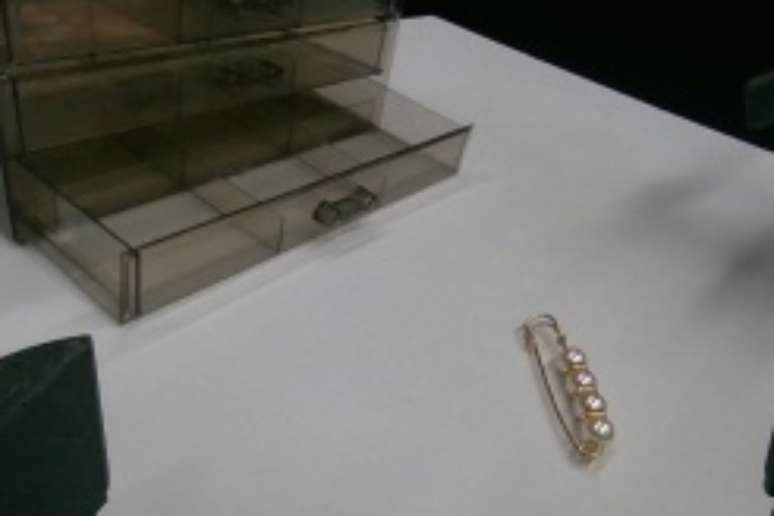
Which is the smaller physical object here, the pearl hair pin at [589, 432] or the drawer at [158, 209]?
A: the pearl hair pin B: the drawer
A
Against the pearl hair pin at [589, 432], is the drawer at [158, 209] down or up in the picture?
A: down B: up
B
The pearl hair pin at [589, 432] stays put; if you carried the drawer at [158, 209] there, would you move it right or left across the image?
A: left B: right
B
